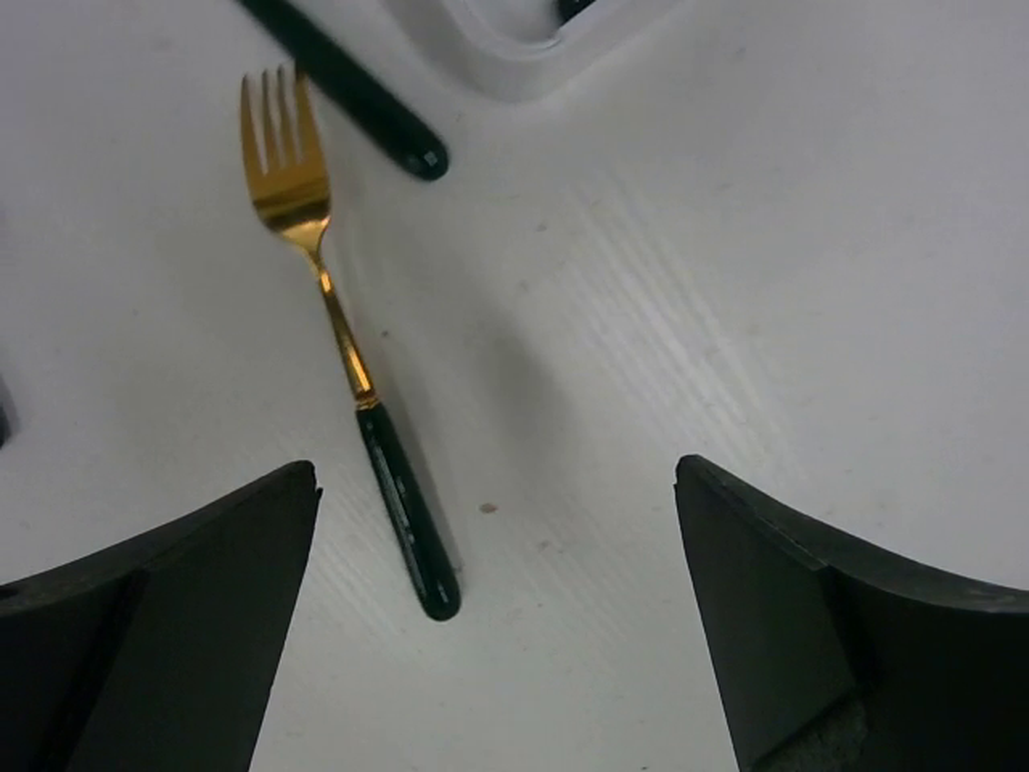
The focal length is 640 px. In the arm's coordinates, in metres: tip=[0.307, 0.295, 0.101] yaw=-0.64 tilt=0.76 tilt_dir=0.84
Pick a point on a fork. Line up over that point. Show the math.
Fork: at (286, 184)
Going straight down, the gripper lands at: (487, 423)
Error right in the image ≈ -0.058 m
Error up in the image ≈ 0.076 m
Image right, in the arm's axes = (cos(yaw), sin(yaw)) = (cos(-0.64), sin(-0.64)) = (0.802, -0.597)
Image up, in the arm's axes = (-sin(yaw), cos(yaw)) = (0.597, 0.802)
Move = error right × image right + error up × image up = -0.058 × (0.802, -0.597) + 0.076 × (0.597, 0.802) = (-0.001, 0.096) m
New position = tip + move = (0.307, 0.295) + (-0.001, 0.096) = (0.306, 0.391) m
Length of the move = √((-0.001)² + 0.096²) = 0.096 m
Lined up before moving (within 0.02 m)? 0.096 ≥ 0.02, so no
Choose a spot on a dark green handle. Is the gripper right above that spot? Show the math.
Dark green handle: at (423, 550)
Going straight down, the gripper lands at: (487, 423)
Error right in the image ≈ -0.022 m
Error up in the image ≈ -0.040 m
Image right, in the arm's axes = (cos(yaw), sin(yaw)) = (cos(-0.64), sin(-0.64)) = (0.802, -0.597)
Image up, in the arm's axes = (-sin(yaw), cos(yaw)) = (0.597, 0.802)
Move = error right × image right + error up × image up = -0.022 × (0.802, -0.597) + (-0.040) × (0.597, 0.802) = (-0.042, -0.019) m
New position = tip + move = (0.307, 0.295) + (-0.042, -0.019) = (0.265, 0.276) m
Length of the move = √((-0.042)² + (-0.019)²) = 0.046 m
Lined up (within 0.02 m)? 0.046 ≥ 0.02, so no
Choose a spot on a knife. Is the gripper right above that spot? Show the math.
Knife: at (402, 135)
Going straight down, the gripper lands at: (487, 423)
Error right in the image ≈ -0.024 m
Error up in the image ≈ 0.091 m
Image right, in the arm's axes = (cos(yaw), sin(yaw)) = (cos(-0.64), sin(-0.64)) = (0.802, -0.597)
Image up, in the arm's axes = (-sin(yaw), cos(yaw)) = (0.597, 0.802)
Move = error right × image right + error up × image up = -0.024 × (0.802, -0.597) + 0.091 × (0.597, 0.802) = (0.035, 0.087) m
New position = tip + move = (0.307, 0.295) + (0.035, 0.087) = (0.342, 0.382) m
Length of the move = √(0.035² + 0.087²) = 0.094 m
Lined up (within 0.02 m)? 0.094 ≥ 0.02, so no
